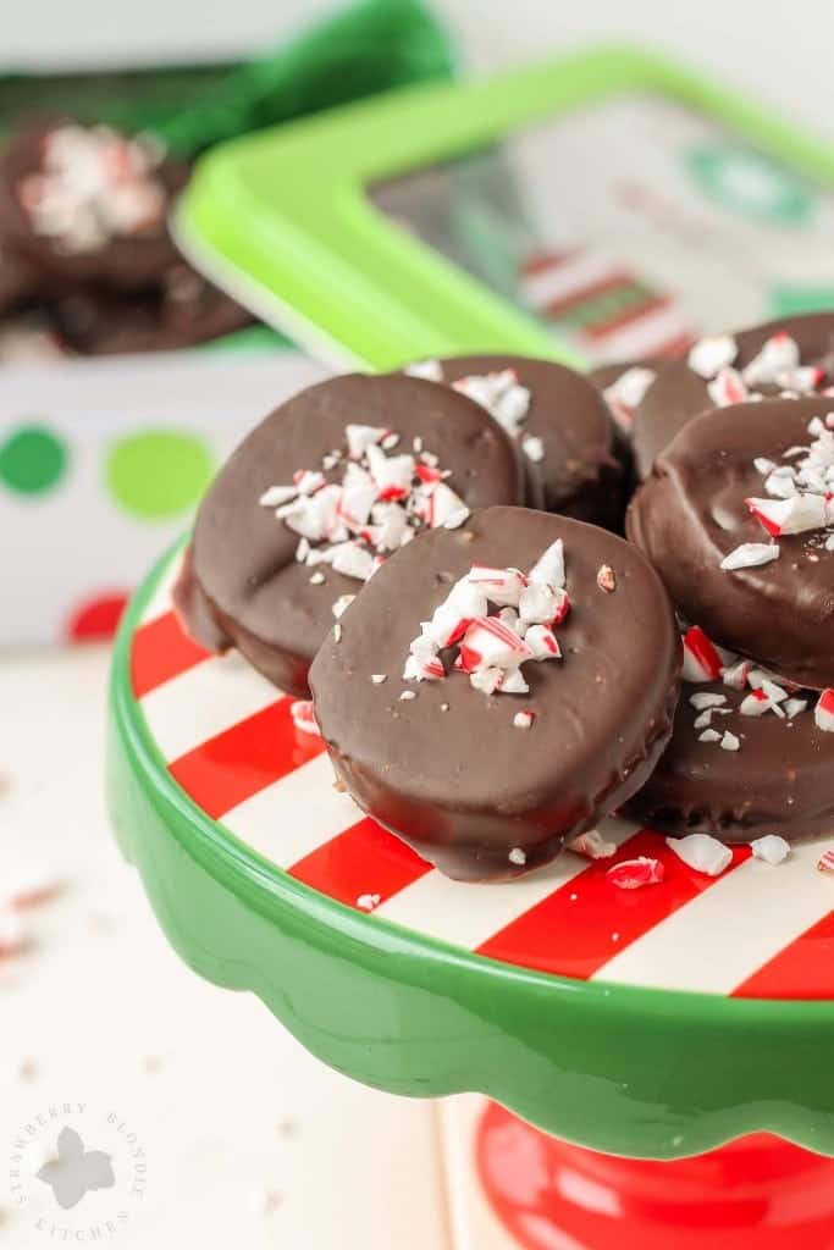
What's the camera's distance to the round chocolate cookie at [501, 687]?
Answer: Roughly 33 cm.
check: width of the round chocolate cookie at [501, 687] < 12 cm?
Answer: Yes.
